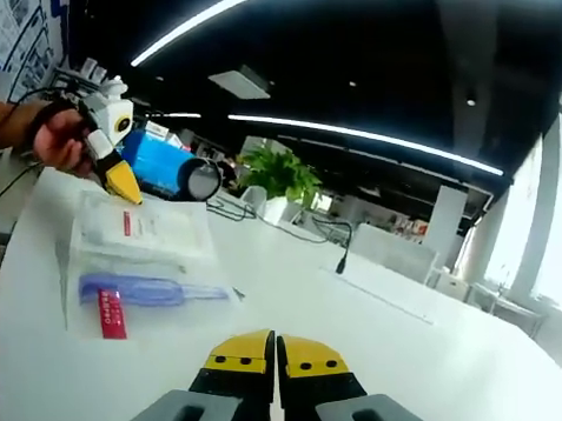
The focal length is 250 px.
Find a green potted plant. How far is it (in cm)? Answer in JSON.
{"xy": [278, 175], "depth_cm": 98.1}
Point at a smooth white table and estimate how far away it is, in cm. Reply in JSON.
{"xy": [449, 369], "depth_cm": 21.2}
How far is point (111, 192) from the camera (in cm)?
21.4
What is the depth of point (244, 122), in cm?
526.5
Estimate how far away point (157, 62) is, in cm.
403.9
